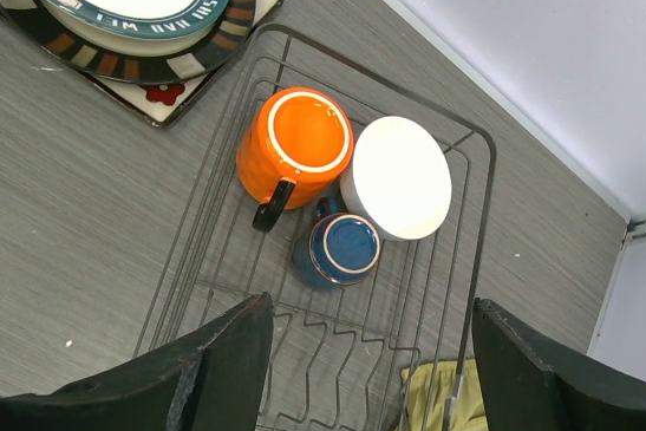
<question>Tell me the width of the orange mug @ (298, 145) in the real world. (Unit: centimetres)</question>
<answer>7.8 cm</answer>
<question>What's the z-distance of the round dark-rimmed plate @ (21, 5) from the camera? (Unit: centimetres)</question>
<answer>37.1 cm</answer>
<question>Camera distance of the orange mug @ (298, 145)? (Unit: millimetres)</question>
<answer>372 mm</answer>
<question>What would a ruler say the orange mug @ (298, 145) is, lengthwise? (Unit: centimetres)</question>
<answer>11.3 cm</answer>
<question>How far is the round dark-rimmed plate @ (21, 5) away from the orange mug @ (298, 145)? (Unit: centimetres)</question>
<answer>25.1 cm</answer>
